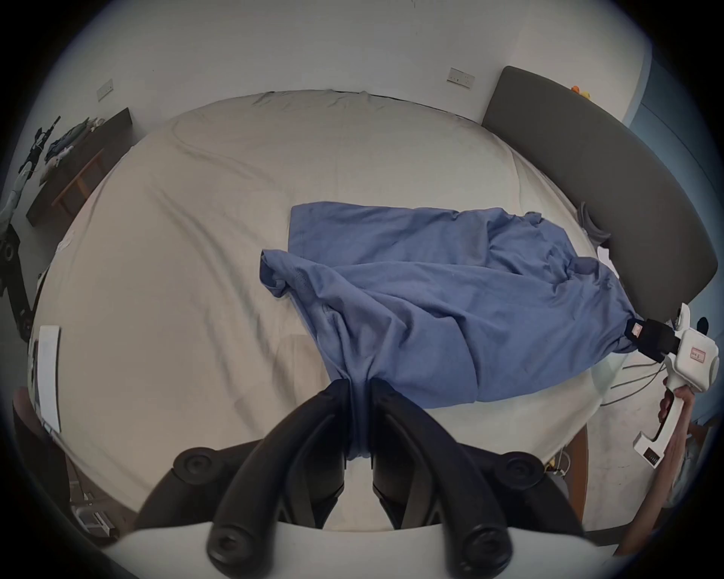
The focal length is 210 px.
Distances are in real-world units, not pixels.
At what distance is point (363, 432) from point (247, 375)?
5.54 inches

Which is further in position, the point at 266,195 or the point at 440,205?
the point at 440,205

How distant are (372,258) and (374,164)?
268 mm

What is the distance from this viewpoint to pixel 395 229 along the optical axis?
263mm

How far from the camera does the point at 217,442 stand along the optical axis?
5.39 inches

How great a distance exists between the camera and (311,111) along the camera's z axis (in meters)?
0.567

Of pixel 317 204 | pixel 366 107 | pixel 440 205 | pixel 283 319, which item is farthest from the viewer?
pixel 366 107

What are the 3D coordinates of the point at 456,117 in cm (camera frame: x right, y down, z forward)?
(54.8, -101.6, 90.6)

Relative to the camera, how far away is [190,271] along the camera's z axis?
0.216 m

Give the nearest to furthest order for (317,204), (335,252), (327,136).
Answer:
(335,252) < (317,204) < (327,136)

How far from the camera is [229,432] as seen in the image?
145 millimetres

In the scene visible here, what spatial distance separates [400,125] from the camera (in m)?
0.572

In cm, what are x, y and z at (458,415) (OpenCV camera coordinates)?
(10.0, 13.0, 18.5)

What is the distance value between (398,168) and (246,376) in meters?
0.440

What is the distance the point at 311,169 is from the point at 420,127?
53.2cm

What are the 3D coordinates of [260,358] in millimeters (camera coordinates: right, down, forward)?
(-98, 65, 185)

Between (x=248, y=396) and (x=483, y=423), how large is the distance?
244mm

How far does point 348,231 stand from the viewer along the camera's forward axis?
26.2 cm

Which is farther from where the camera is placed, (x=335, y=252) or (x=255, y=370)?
(x=335, y=252)

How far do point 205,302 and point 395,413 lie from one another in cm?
23.2

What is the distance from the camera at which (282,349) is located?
193 millimetres

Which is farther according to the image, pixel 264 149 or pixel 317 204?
pixel 264 149

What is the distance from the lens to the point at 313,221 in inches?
10.61
